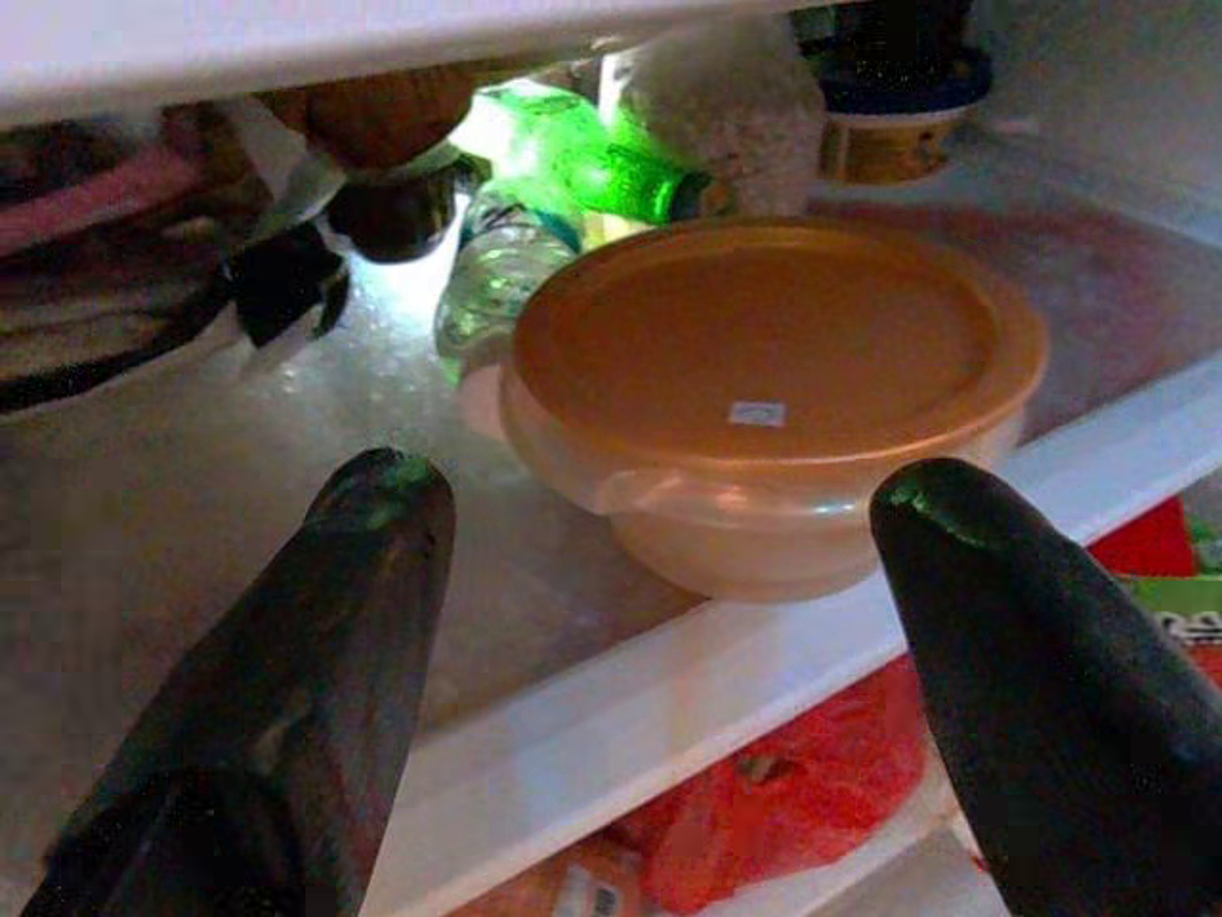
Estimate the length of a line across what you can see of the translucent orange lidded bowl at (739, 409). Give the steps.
True size ≈ 11.9 cm
Edges: (501, 409), (1024, 409)
Size in the image = 1024 - 501 = 523 px
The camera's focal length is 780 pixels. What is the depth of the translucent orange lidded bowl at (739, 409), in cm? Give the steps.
Depth = focal length × true size / size in the image = 780 × 11.9 / 523 = 17.7 cm
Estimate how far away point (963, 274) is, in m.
0.212
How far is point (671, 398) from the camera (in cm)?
17.7
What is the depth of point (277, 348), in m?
0.276
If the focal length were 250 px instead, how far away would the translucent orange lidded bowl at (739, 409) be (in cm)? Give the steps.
Depth = focal length × true size / size in the image = 250 × 11.9 / 523 = 5.7 cm
